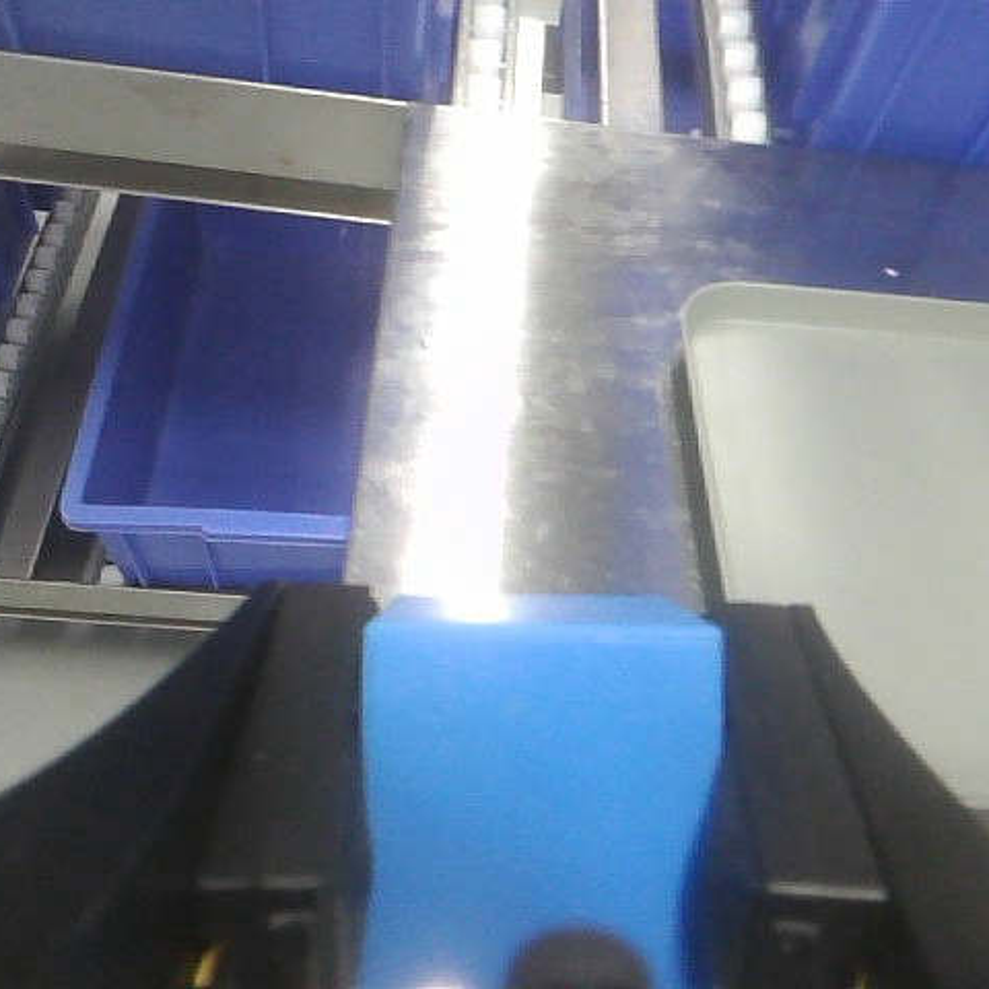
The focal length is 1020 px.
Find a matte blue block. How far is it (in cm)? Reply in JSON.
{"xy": [542, 740], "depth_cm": 9.5}
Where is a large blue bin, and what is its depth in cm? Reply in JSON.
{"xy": [355, 46], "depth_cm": 53.9}
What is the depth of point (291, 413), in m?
1.088
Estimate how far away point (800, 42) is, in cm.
60.9
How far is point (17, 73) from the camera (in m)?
0.545
